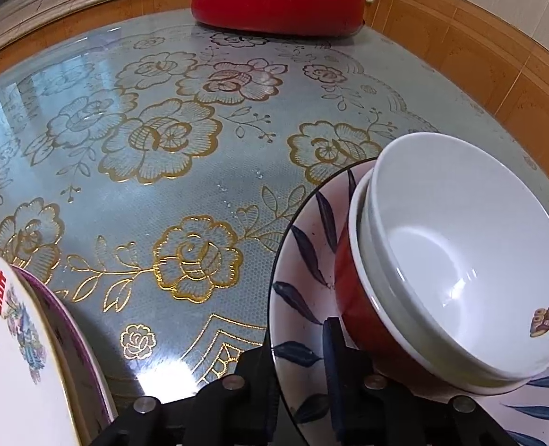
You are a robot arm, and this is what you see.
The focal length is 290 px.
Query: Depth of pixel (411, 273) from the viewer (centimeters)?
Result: 13.2 centimeters.
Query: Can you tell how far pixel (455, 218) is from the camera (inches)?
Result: 5.3 inches.
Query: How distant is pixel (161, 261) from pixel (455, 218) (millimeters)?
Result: 169 millimeters.
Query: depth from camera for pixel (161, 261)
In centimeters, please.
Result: 16.3 centimeters.
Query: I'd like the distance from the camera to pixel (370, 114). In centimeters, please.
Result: 28.0 centimeters.
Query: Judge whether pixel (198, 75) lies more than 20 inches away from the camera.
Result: No.
